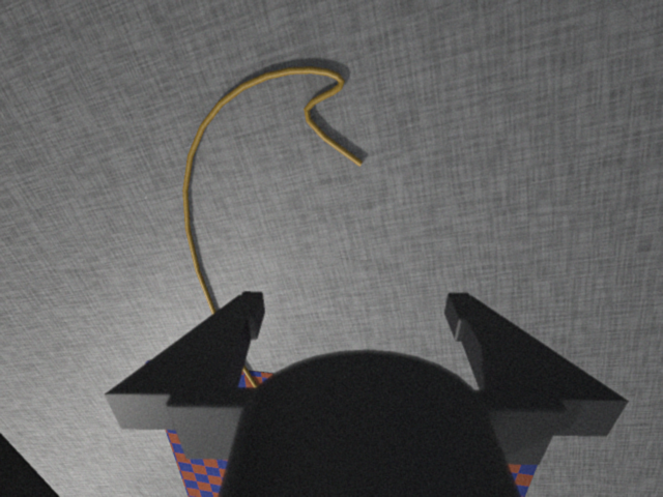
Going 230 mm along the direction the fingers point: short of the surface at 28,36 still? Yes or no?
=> No
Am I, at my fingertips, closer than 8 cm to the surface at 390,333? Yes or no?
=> No
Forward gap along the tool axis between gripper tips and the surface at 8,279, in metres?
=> 0.133 m
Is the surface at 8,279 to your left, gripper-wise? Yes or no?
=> Yes
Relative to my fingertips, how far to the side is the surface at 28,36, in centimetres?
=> Left 19.0 cm
